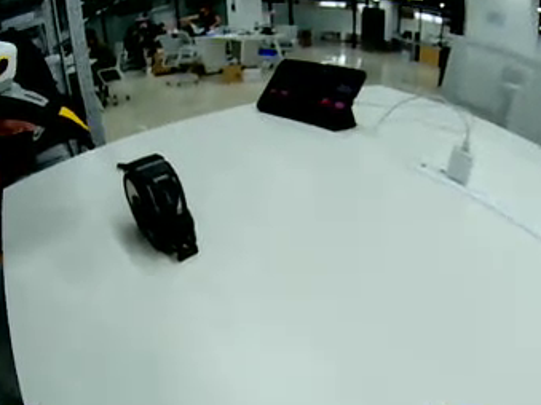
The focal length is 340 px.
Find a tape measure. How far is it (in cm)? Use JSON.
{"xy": [158, 203], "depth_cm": 32.0}
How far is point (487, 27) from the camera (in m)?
2.45
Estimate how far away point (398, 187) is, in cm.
39.3
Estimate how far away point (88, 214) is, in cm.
43.0
